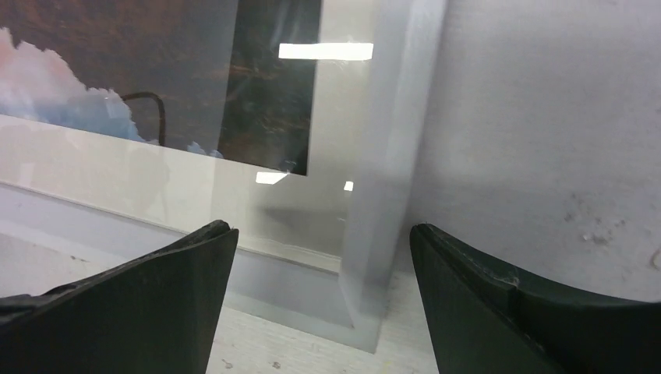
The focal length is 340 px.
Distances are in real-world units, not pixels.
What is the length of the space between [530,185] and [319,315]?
0.365 ft

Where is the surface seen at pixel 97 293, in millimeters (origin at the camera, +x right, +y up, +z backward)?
(-46, -21, -67)

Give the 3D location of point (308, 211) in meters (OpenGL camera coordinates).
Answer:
(-0.009, -0.012, -0.163)

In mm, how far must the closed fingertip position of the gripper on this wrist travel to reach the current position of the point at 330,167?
27

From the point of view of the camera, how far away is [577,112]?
12.0 cm

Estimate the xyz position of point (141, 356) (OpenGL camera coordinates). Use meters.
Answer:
(-0.042, -0.039, -0.076)

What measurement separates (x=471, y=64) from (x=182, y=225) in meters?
0.166

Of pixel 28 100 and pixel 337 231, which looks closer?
pixel 337 231

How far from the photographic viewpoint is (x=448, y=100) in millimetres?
131

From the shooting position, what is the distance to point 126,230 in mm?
199

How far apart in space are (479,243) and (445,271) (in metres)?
0.046

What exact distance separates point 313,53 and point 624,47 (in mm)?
108

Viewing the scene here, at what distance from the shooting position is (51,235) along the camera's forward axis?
20.3 centimetres

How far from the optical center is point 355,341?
0.170 meters

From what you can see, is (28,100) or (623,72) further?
(28,100)

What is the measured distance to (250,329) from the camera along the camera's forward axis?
20.3cm

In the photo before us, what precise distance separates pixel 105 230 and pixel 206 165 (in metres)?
0.084

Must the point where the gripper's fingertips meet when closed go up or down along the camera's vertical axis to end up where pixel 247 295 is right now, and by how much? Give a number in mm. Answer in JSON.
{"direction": "down", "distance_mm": 38}

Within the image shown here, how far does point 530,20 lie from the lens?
0.379ft

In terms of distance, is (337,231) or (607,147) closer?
(607,147)

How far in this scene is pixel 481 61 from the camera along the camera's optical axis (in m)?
0.124

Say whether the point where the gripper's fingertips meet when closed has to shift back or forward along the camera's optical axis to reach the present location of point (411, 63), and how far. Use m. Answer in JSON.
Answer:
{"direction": "back", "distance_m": 0.019}

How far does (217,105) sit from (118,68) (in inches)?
2.45

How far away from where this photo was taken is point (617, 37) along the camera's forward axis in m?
0.111

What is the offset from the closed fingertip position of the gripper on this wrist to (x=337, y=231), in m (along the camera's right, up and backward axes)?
(0.008, -0.003, -0.012)

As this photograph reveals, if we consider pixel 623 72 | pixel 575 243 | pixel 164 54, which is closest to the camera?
pixel 623 72

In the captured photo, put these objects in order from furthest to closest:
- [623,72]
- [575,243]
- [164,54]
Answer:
[164,54]
[575,243]
[623,72]
